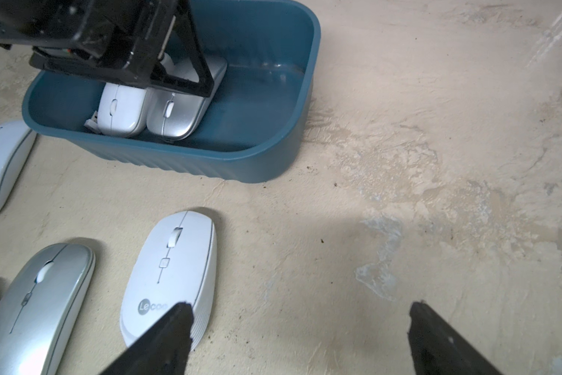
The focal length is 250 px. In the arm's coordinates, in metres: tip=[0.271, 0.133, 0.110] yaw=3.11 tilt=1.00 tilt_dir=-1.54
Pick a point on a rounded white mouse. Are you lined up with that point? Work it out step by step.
Rounded white mouse: at (127, 103)
Going straight down, the gripper lands at: (316, 327)
Error right in the image: about -0.187 m
Error up in the image: about 0.186 m
Image right, in the arm's axes = (cos(yaw), sin(yaw)) = (cos(3.11), sin(3.11)) = (-1.000, 0.032)
Image up, in the arm's axes = (-sin(yaw), cos(yaw)) = (-0.032, -1.000)
Move = error right * image right + error up * image up = -0.187 * (-1.000, 0.032) + 0.186 * (-0.032, -1.000) = (0.181, -0.192) m
Target = tip + move = (0.271, 0.133) + (0.181, -0.192) = (0.452, -0.059) m
Distance to move = sqrt(0.181^2 + (-0.192)^2) = 0.264 m
Lined up (within 0.02 m)? 0.264 >= 0.02, so no
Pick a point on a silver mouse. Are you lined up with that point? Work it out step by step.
Silver mouse: at (22, 343)
Going straight down, the gripper lands at: (316, 327)
Error right in the image: about -0.200 m
Error up in the image: about -0.010 m
Image right, in the arm's axes = (cos(yaw), sin(yaw)) = (cos(3.11), sin(3.11)) = (-1.000, 0.032)
Image up, in the arm's axes = (-sin(yaw), cos(yaw)) = (-0.032, -1.000)
Move = error right * image right + error up * image up = -0.200 * (-1.000, 0.032) + (-0.010) * (-0.032, -1.000) = (0.200, 0.004) m
Target = tip + move = (0.271, 0.133) + (0.200, 0.004) = (0.471, 0.137) m
Distance to move = sqrt(0.200^2 + 0.004^2) = 0.200 m
Lined up (within 0.02 m)? 0.200 >= 0.02, so no
